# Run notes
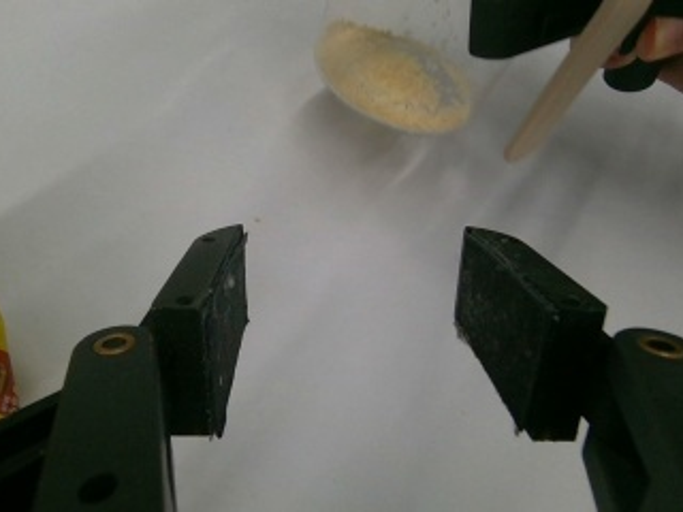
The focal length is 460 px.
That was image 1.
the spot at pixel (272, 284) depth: 7.4 in.
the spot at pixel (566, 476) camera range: 7.6 in.
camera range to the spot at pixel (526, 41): 7.0 in.
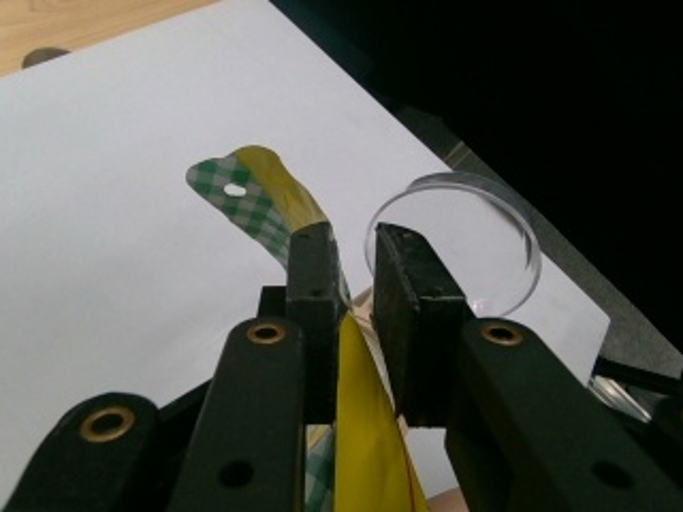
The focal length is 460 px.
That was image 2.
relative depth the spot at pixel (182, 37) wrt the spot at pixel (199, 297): 4.1 in.
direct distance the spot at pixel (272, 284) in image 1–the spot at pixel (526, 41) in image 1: 5.3 in.
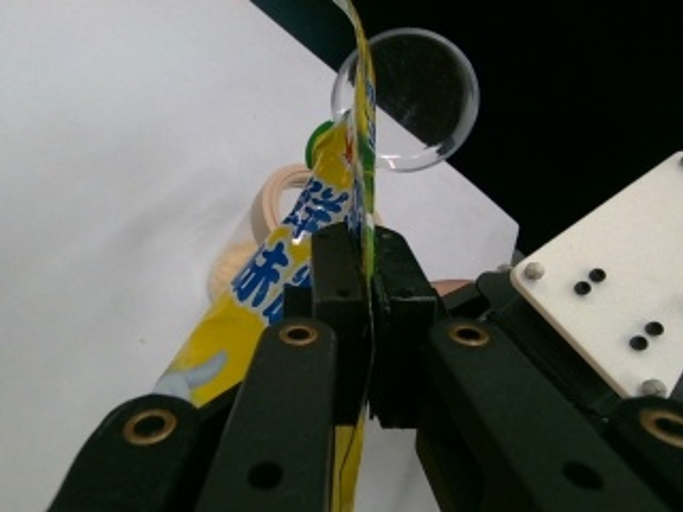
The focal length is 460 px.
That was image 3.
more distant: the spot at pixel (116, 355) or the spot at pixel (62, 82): The spot at pixel (62, 82).
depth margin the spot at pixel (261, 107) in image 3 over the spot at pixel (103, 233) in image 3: 5.6 in.
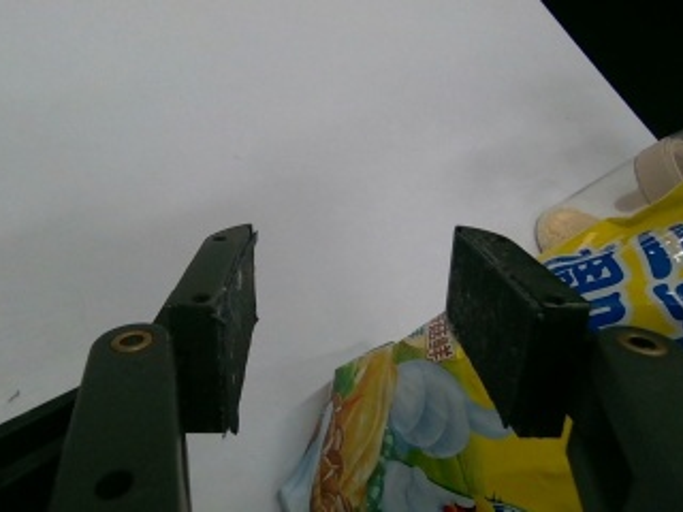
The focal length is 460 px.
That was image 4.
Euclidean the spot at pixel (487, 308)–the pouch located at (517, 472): 2.2 in.
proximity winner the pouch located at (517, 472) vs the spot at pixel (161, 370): The spot at pixel (161, 370).
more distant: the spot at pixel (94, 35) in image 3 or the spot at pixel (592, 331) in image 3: The spot at pixel (94, 35) in image 3.
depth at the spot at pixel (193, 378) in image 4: 3.0 in.
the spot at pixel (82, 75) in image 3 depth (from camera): 13.2 in.
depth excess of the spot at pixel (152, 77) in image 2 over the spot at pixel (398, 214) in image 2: 6.5 in.
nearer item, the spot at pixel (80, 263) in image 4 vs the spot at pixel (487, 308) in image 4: The spot at pixel (487, 308) in image 4.
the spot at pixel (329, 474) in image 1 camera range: 6.4 in.
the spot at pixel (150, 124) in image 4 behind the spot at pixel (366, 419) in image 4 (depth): 2.7 in.
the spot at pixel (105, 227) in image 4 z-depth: 7.4 in.
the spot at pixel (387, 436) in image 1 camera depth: 6.9 in.
